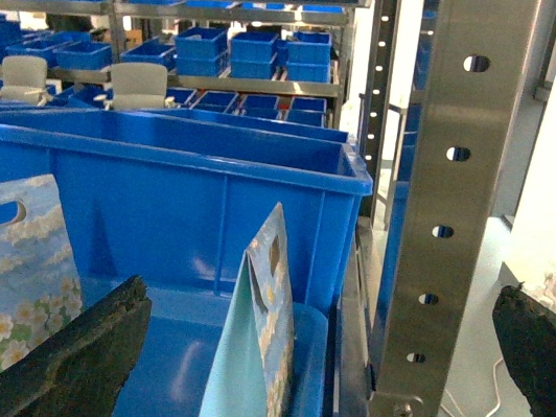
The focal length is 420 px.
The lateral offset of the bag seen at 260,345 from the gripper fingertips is 2.3cm to the left.
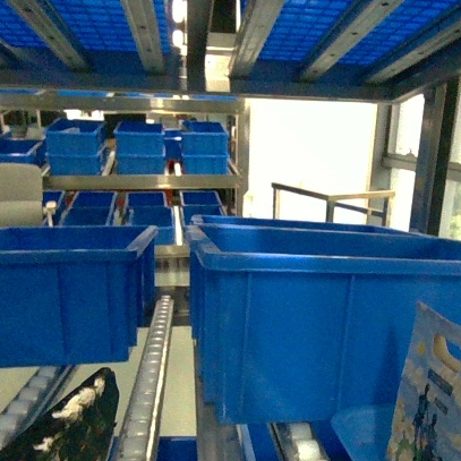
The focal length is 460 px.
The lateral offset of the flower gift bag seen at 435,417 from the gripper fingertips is 11.4cm to the right.
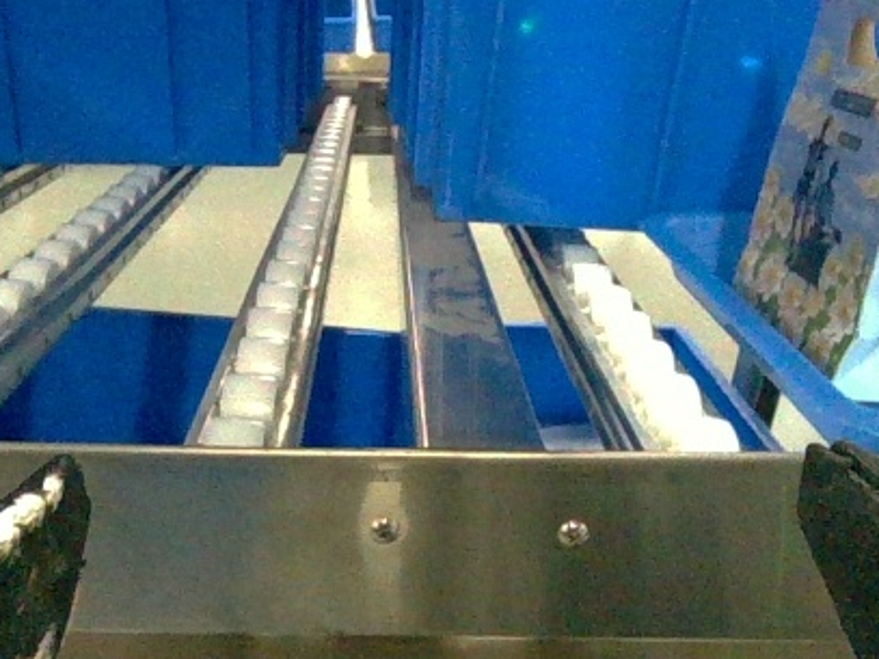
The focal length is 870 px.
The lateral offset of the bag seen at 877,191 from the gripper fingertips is 17.3cm to the right.
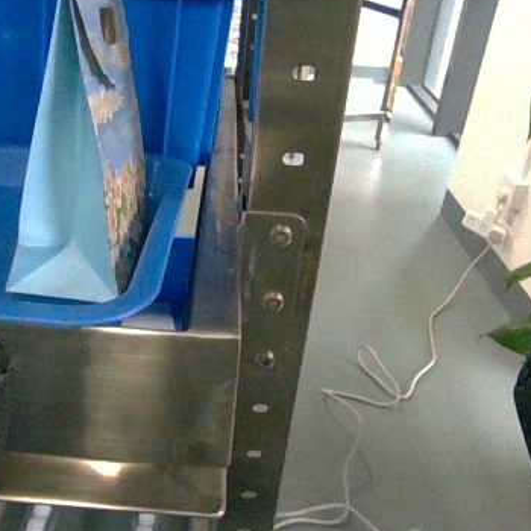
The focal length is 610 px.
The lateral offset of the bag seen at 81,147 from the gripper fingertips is 7.1cm to the left.
